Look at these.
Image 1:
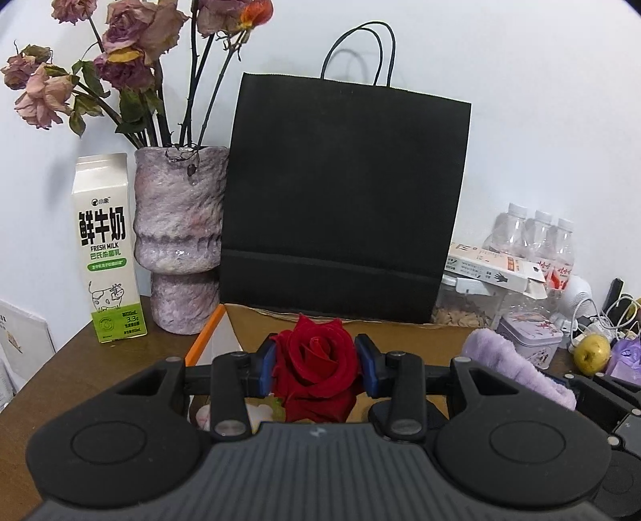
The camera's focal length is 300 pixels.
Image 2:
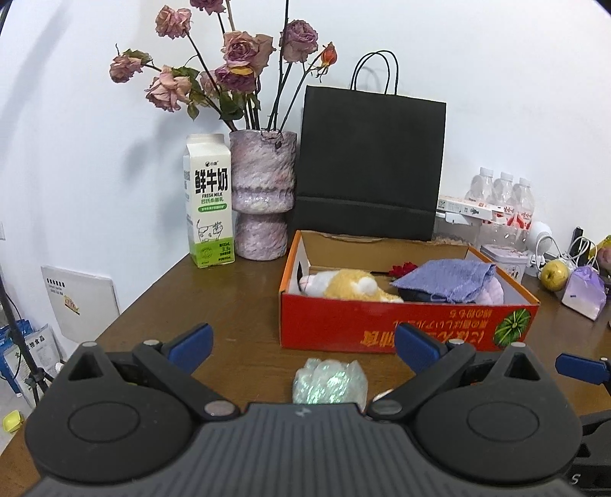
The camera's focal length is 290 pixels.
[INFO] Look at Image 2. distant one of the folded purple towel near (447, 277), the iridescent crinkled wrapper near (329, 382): the folded purple towel
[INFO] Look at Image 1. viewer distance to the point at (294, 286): 33.6 cm
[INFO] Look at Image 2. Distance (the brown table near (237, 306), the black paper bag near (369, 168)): 31.1 cm
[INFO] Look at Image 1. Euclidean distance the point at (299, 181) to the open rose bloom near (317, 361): 22.1 cm
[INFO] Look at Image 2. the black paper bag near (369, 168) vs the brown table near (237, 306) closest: the brown table
